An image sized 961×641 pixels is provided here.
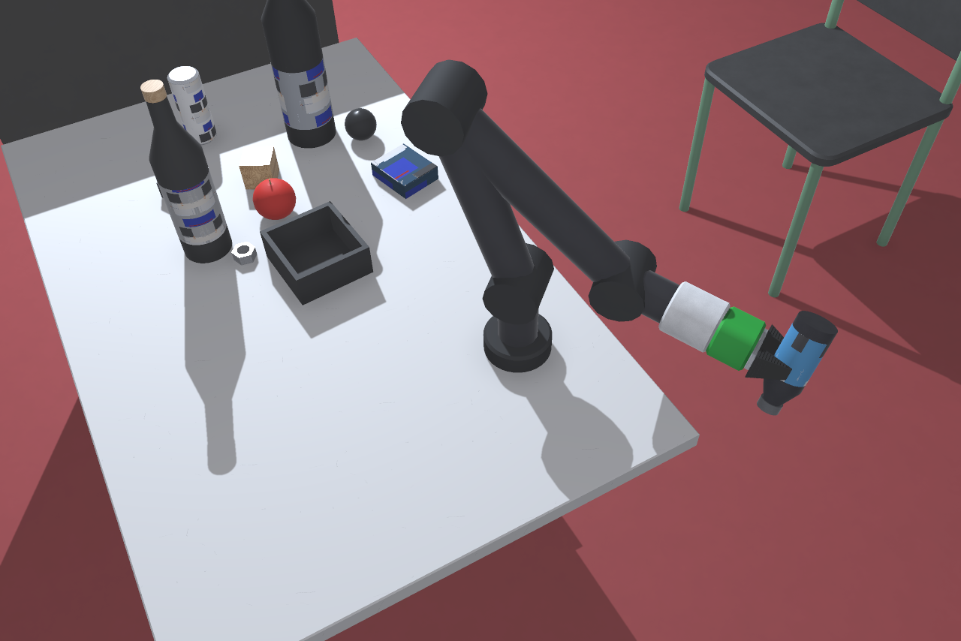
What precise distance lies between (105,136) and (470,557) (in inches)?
41.96

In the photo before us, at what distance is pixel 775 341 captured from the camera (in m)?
1.129

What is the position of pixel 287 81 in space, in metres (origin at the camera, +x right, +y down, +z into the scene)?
(-0.323, -0.400, 1.471)

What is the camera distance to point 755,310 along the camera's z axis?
225.0cm

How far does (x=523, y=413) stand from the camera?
118.7 cm

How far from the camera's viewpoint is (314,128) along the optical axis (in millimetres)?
1545

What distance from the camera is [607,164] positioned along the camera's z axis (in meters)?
2.643

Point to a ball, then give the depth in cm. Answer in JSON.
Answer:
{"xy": [360, 124], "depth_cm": 154.2}

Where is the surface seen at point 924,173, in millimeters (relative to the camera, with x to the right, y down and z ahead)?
(1308, -434, 2589)

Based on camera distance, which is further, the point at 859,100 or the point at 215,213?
the point at 859,100

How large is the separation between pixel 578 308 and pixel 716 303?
9.88 inches

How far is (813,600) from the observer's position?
1746 millimetres

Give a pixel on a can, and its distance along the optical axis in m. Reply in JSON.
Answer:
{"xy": [192, 103], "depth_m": 1.517}

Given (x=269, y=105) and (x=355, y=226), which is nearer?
(x=355, y=226)

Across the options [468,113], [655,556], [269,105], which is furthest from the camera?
[655,556]

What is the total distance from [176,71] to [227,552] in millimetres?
860

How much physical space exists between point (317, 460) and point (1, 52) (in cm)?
108.4

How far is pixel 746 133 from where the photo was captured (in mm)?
2727

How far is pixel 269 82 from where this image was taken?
1711 mm
